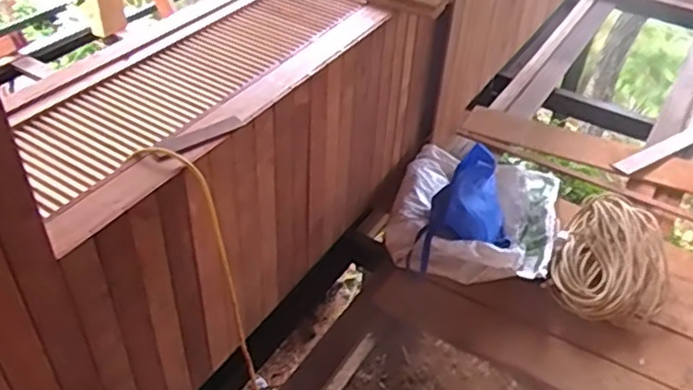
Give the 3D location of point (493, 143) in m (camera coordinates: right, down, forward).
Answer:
(0.551, -0.195, 2.413)

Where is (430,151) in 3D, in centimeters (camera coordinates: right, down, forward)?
(27.9, -14.5, 212.8)

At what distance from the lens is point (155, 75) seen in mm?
1905

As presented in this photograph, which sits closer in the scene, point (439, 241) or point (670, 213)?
point (439, 241)

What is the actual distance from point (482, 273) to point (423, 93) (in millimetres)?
593

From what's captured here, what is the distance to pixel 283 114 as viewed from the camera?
4.468 feet

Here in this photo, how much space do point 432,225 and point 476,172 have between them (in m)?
0.20

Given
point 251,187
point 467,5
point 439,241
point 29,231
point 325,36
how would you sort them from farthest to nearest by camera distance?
point 467,5 → point 439,241 → point 325,36 → point 251,187 → point 29,231

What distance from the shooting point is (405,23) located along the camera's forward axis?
1.71m

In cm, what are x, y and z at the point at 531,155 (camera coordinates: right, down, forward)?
(67.2, -14.3, 234.3)

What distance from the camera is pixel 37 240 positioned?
3.101 ft

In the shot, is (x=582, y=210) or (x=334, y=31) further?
(x=582, y=210)

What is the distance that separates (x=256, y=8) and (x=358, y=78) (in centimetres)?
70.3

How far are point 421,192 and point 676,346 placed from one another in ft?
2.67

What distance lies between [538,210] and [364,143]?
59.8cm

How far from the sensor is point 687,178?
7.266 feet

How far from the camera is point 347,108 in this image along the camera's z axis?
160.3cm

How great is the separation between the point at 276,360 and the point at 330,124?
4.578ft

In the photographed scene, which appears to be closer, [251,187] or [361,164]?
[251,187]

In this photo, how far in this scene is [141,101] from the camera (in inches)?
74.02

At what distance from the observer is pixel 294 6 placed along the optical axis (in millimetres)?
2162

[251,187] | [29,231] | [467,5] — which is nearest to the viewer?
[29,231]

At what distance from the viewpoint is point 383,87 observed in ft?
5.73
